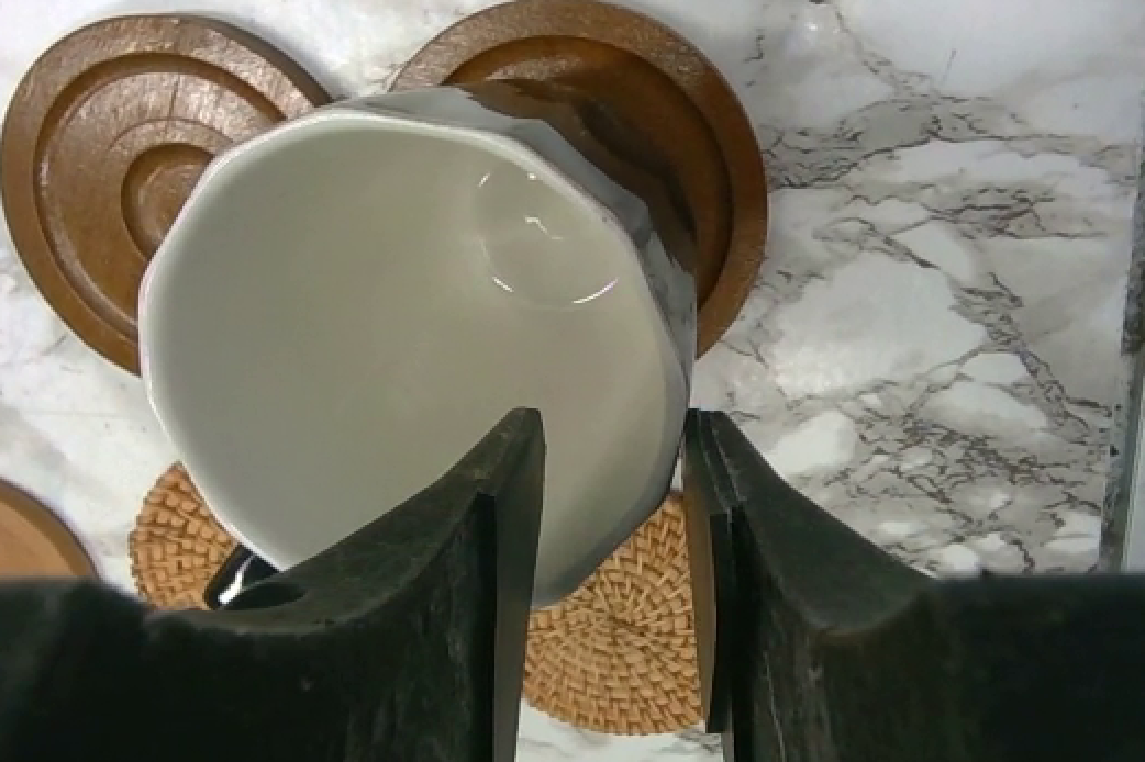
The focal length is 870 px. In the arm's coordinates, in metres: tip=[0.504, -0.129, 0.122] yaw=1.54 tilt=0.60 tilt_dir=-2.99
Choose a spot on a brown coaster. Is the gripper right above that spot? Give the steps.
Brown coaster: pixel (124, 113)
Spot straight below the gripper: (665, 277)
Offset right in the image ≈ -0.150 m
Offset up in the image ≈ 0.046 m
Image right, in the arm's axes = (cos(yaw), sin(yaw)) = (cos(1.54), sin(1.54)) = (0.031, 1.000)
Image up, in the arm's axes = (-sin(yaw), cos(yaw)) = (-1.000, 0.031)
Move = offset right * image right + offset up * image up = -0.150 * (0.031, 1.000) + 0.046 * (-1.000, 0.031) = (-0.051, -0.149) m
Target = tip + move = (0.504, -0.129) + (-0.051, -0.149) = (0.453, -0.278) m
Length of the move = sqrt((-0.051)^2 + (-0.149)^2) = 0.157 m
Lined up (within 0.02 m)? 0.157 >= 0.02, so no
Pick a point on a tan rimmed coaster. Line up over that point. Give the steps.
Tan rimmed coaster: pixel (1, 532)
Spot straight below the gripper: (665, 277)
Offset right in the image ≈ -0.229 m
Offset up in the image ≈ -0.095 m
Image right, in the arm's axes = (cos(yaw), sin(yaw)) = (cos(1.54), sin(1.54)) = (0.031, 1.000)
Image up, in the arm's axes = (-sin(yaw), cos(yaw)) = (-1.000, 0.031)
Move = offset right * image right + offset up * image up = -0.229 * (0.031, 1.000) + (-0.095) * (-1.000, 0.031) = (0.088, -0.232) m
Target = tip + move = (0.504, -0.129) + (0.088, -0.232) = (0.592, -0.361) m
Length of the move = sqrt(0.088^2 + (-0.232)^2) = 0.248 m
Lined up before the move (within 0.02 m)? 0.248 >= 0.02, so no
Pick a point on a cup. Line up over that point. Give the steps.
Cup: pixel (396, 269)
Spot straight below the gripper: (665, 277)
Offset right in the image ≈ -0.052 m
Offset up in the image ≈ 0.017 m
Image right, in the arm's axes = (cos(yaw), sin(yaw)) = (cos(1.54), sin(1.54)) = (0.031, 1.000)
Image up, in the arm's axes = (-sin(yaw), cos(yaw)) = (-1.000, 0.031)
Move = offset right * image right + offset up * image up = -0.052 * (0.031, 1.000) + 0.017 * (-1.000, 0.031) = (-0.019, -0.051) m
Target = tip + move = (0.504, -0.129) + (-0.019, -0.051) = (0.485, -0.180) m
Length of the move = sqrt((-0.019)^2 + (-0.051)^2) = 0.054 m
Lined up before the move (within 0.02 m)? 0.054 >= 0.02, so no
